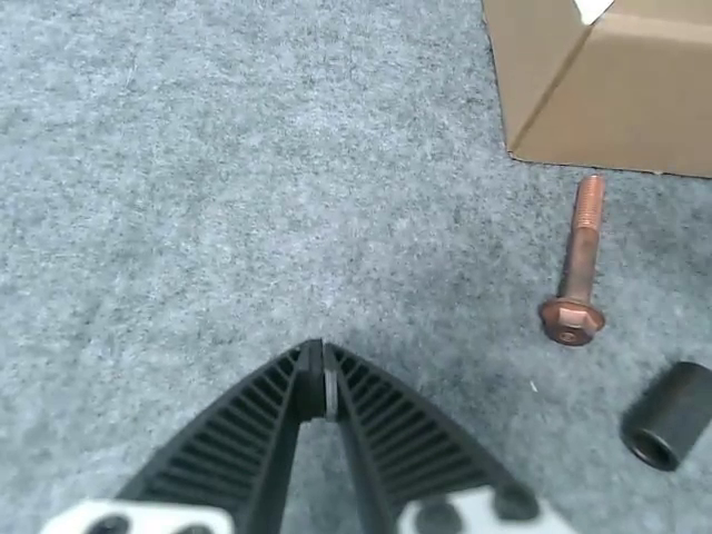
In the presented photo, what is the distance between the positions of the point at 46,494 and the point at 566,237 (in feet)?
0.648

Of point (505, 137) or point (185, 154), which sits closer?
point (185, 154)

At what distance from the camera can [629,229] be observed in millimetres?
207

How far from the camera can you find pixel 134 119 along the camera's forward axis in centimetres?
19.7

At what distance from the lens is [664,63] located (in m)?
0.164

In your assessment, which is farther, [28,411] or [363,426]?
[28,411]

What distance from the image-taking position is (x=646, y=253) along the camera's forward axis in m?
0.203

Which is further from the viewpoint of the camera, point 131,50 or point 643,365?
point 131,50

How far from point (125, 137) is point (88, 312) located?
0.231ft

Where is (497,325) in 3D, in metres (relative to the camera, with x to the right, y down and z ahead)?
(0.052, 0.021, 0.182)

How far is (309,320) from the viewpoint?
173 millimetres

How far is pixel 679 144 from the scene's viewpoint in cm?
20.1

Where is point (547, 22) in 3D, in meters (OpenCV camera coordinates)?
(0.068, -0.086, 0.178)

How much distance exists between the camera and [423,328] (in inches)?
6.99

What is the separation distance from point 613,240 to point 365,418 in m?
0.150

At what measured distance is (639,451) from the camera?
0.165 metres

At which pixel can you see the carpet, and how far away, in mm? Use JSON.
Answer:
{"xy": [223, 167], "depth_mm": 194}

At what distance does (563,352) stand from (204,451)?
136 millimetres
